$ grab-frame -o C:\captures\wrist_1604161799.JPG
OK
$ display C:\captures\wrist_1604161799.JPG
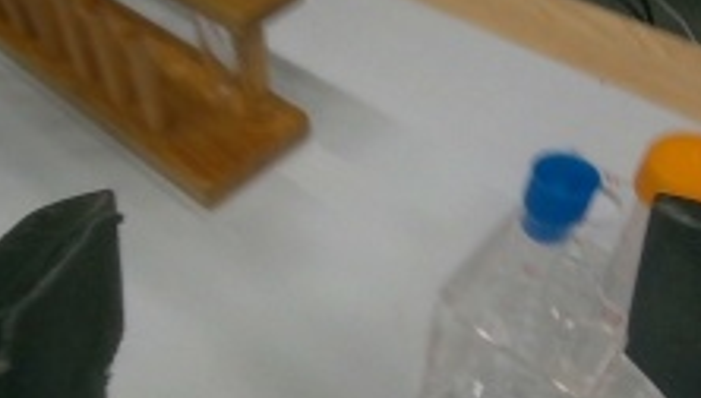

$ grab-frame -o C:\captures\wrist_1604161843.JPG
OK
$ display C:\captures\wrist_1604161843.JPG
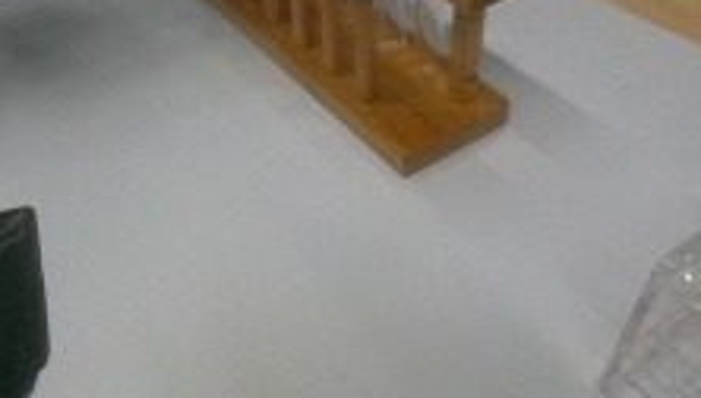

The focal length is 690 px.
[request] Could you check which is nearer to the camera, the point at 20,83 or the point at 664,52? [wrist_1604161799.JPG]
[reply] point at 20,83
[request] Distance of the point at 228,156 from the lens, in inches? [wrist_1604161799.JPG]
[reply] 12.3
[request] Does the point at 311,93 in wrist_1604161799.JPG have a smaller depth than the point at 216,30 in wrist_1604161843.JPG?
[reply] yes
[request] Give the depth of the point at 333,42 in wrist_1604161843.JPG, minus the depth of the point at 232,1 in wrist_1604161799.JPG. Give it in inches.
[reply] 3.1
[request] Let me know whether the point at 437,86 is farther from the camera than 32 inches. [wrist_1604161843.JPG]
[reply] no
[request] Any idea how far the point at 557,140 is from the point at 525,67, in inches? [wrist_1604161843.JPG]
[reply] 2.4
